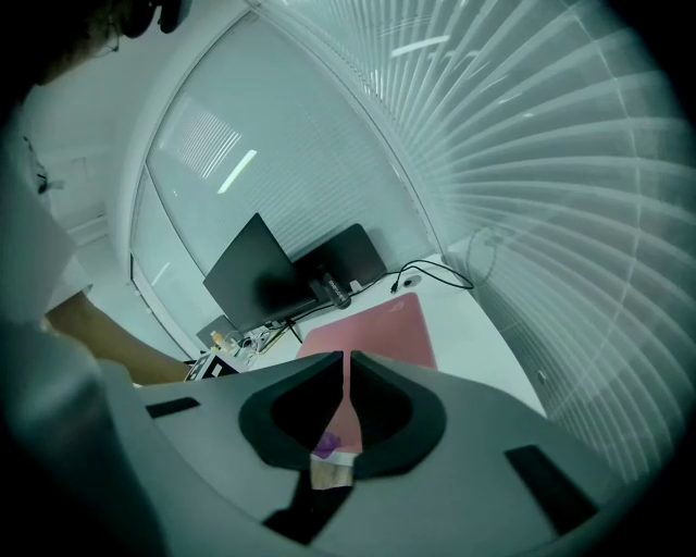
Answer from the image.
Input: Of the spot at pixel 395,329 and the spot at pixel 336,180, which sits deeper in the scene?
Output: The spot at pixel 336,180
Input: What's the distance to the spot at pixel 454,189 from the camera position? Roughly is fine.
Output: 12 inches
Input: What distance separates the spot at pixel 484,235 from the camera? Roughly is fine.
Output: 11 inches
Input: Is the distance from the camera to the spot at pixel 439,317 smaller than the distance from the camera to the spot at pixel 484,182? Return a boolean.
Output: False
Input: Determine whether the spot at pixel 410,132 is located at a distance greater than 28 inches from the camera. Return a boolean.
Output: False
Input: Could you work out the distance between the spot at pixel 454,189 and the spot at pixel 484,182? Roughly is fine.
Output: 5 inches
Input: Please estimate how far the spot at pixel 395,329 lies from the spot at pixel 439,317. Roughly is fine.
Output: 4 inches
